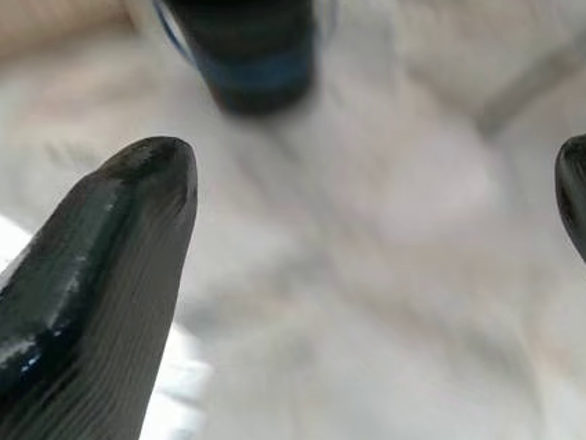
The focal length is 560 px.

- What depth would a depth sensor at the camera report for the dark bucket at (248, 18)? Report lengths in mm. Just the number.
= 865
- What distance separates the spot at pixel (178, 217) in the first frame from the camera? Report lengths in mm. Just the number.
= 91
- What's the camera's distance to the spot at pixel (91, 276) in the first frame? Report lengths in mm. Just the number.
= 62
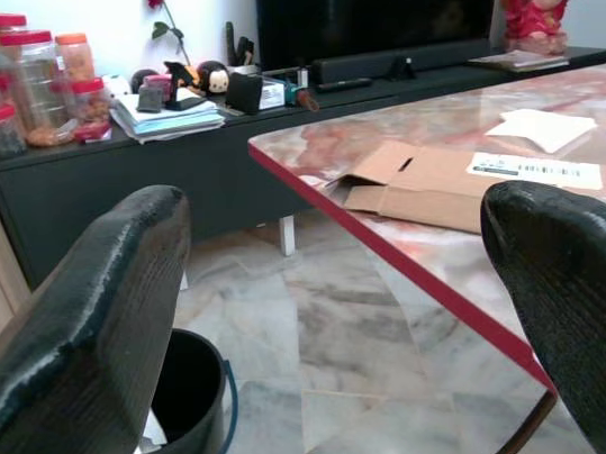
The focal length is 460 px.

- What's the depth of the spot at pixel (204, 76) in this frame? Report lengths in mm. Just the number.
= 1423
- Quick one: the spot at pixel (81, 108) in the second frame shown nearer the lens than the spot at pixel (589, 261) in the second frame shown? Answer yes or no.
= No.
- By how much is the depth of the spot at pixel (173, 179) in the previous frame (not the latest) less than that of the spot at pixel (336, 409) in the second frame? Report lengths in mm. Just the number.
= 984
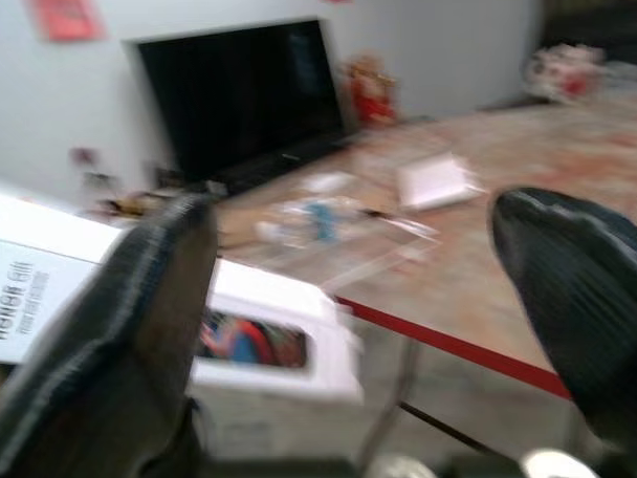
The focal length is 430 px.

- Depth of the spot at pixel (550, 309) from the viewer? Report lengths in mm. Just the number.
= 81
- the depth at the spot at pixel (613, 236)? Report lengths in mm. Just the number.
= 66
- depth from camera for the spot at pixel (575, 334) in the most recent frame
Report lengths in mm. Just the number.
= 75
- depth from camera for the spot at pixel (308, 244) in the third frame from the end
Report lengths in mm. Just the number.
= 956
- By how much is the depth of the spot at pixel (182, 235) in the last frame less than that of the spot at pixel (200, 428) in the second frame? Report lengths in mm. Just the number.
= 654
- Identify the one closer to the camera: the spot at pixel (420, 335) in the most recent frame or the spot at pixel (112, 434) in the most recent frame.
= spot at pixel (112, 434) in the most recent frame
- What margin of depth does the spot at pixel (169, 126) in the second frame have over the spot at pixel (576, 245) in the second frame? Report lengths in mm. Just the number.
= 989
